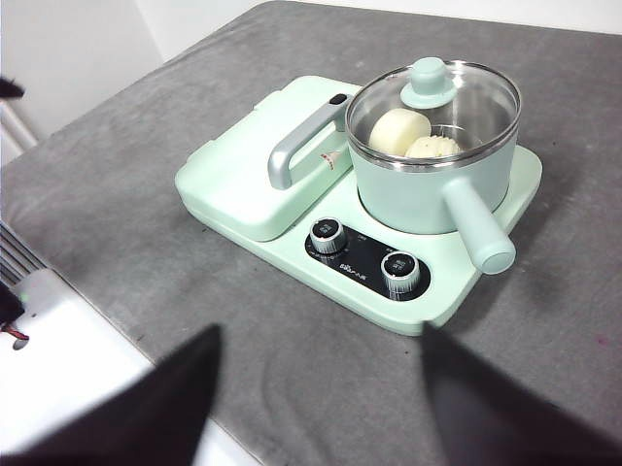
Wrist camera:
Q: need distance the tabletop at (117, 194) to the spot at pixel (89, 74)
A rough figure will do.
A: 103cm
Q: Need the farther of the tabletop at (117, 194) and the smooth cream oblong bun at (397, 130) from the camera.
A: the tabletop
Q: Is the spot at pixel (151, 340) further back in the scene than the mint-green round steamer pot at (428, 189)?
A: yes
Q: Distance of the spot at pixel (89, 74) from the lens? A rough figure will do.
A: 146cm
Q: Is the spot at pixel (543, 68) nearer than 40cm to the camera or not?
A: no
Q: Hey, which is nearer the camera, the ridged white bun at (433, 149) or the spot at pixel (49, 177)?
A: the ridged white bun at (433, 149)
